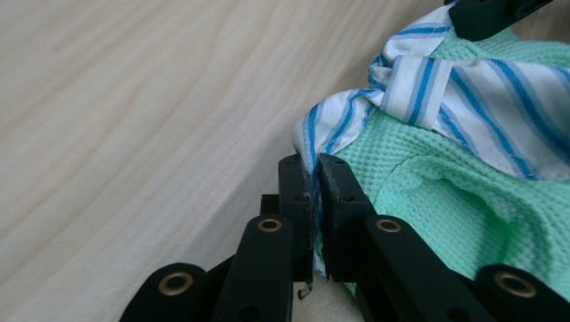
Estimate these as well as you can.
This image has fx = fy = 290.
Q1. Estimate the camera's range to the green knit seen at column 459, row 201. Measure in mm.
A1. 97mm

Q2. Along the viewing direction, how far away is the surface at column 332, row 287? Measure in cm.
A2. 10cm

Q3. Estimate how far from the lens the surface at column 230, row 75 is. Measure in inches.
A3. 6in

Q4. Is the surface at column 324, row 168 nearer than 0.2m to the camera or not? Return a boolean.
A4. true

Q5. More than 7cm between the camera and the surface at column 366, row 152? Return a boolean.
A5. true

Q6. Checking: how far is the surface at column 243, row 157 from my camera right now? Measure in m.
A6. 0.13m

